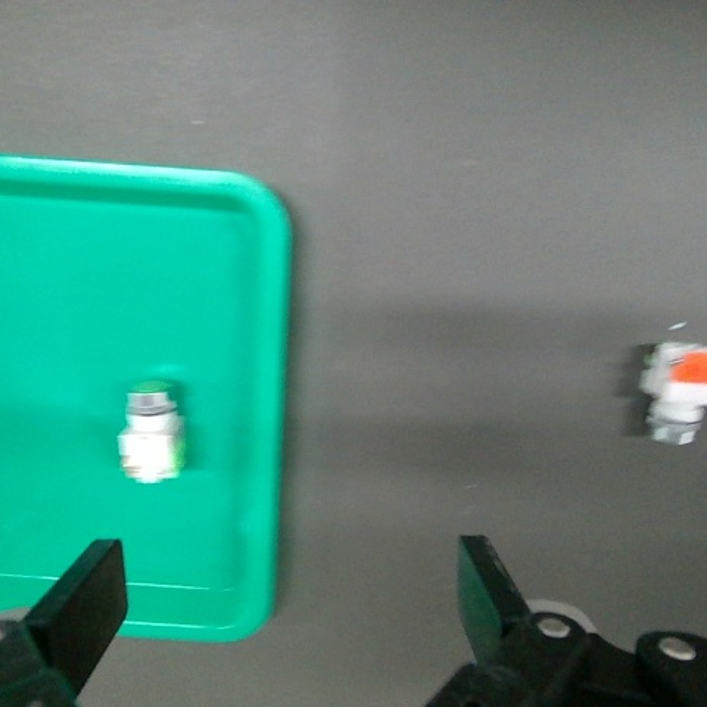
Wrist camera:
**Question:** What's the biggest dimension of the white-and-silver green-faced button? (in millimetres) Leave out the unit.
**Answer:** 61

